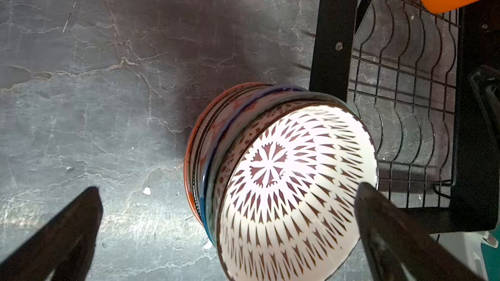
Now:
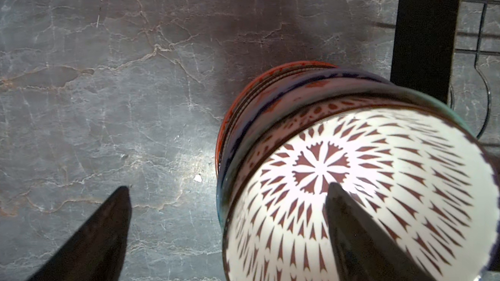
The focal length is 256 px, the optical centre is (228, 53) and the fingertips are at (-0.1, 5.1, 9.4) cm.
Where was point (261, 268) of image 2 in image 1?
[231, 243]
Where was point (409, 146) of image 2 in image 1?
[328, 142]
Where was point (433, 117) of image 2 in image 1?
[348, 113]
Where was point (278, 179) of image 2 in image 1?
[240, 172]
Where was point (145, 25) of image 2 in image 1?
[115, 38]
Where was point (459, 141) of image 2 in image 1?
[359, 131]
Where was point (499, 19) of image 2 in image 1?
[365, 72]
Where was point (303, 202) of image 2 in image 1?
[255, 193]
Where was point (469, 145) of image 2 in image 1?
[364, 133]
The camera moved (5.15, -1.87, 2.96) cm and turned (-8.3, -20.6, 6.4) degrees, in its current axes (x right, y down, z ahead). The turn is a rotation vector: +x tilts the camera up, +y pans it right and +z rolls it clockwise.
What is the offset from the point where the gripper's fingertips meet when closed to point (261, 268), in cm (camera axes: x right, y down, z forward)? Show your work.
Same point in image 1: (231, 243)
Lens distortion: small
Without the rotation = (231, 243) rotated by (8.3, 20.6, -6.4) degrees = (343, 197)
Shift in x = 343 - 261 = 82 px
Pixels from centre = 343 - 228 = 115 px
Depth = (focal length * move right - pixels from centre * move ahead) / shift = (256 * 5.15 - 115 * 2.96) / 82 = (1318.4 - 340.4) / 82 = 978 / 82 = 11.9 cm
Right of the camera ≈ 1.6 cm
Down from the camera ≈ 9.3 cm
From the fingertips = (right, down, depth) - fingertips = (1.6, 9.3, 11.9) - (-0.1, 5.1, 9.4) = (1.7, 4.2, 2.5) cm
Between the fingers? no
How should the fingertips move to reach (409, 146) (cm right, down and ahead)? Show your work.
Same point in image 1: (328, 142)
Lens distortion: small
Without the rotation = (328, 142) rotated by (8.3, 20.6, -6.4) degrees = (460, 99)
Shift in x = 460 - 409 = 51 px
Pixels from centre = 460 - 228 = 232 px
Depth = (focal length * move right - pixels from centre * move ahead) / shift = (256 * 5.15 - 232 * 2.96) / 51 = (1318.4 - 686.72) / 51 = 631.68 / 51 = 12.4 cm
Right of the camera ≈ 8.8 cm
Down from the camera ≈ 4.2 cm
From the fingertips = (right, down, depth) - fingertips = (8.8, 4.2, 12.4) - (-0.1, 5.1, 9.4) = (8.9, -0.9, 3.0) cm
Between the fingers? no
